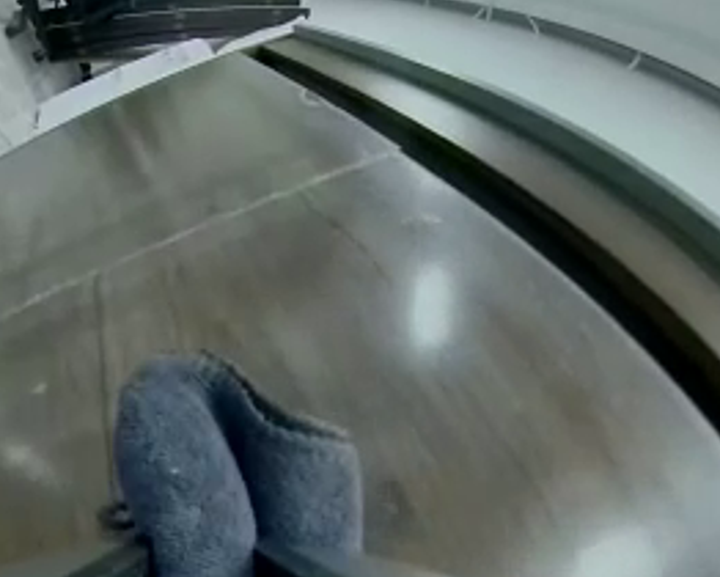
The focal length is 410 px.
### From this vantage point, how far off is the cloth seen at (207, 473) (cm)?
around 9.1 centimetres

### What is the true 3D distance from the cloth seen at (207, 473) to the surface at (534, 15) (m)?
around 2.801 metres

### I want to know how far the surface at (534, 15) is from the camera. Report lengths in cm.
around 217.8 centimetres

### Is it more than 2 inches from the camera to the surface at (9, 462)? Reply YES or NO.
YES

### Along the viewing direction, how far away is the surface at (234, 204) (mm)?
around 238 millimetres

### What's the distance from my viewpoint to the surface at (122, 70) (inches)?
around 58.5 inches

